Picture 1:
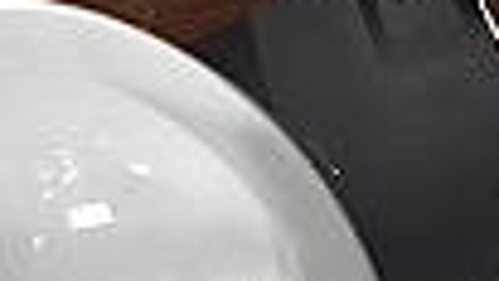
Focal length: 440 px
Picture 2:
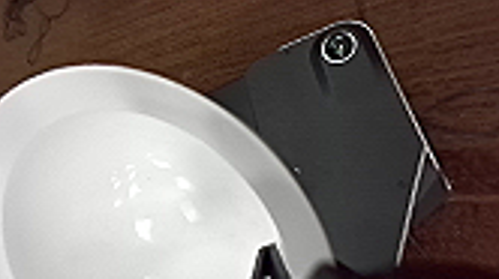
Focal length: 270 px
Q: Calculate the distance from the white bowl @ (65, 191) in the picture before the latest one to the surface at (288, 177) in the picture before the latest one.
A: It's about 3.3 inches.
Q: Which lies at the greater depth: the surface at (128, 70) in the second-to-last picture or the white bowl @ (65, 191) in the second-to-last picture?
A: I'd go with the white bowl @ (65, 191) in the second-to-last picture.
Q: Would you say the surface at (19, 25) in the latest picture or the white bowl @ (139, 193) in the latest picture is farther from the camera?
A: The surface at (19, 25) in the latest picture is the more distant one.
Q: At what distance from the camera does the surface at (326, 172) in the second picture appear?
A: The depth is 16.2 inches.
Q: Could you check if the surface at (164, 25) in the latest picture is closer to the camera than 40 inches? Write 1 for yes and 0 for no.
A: 1
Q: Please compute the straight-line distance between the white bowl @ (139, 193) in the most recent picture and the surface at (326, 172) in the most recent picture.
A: ~12.5 inches
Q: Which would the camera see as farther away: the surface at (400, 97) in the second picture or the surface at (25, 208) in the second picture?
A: The surface at (400, 97) in the second picture is deeper.
